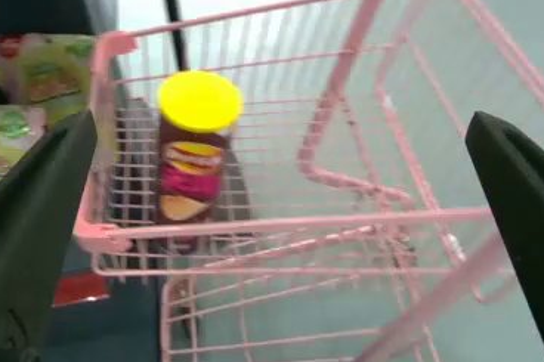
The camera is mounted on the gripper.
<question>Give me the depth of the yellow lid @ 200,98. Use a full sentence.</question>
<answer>The z-distance from the camera to the yellow lid @ 200,98 is 403 millimetres.</answer>
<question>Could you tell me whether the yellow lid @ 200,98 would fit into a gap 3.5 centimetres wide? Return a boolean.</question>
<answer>false</answer>
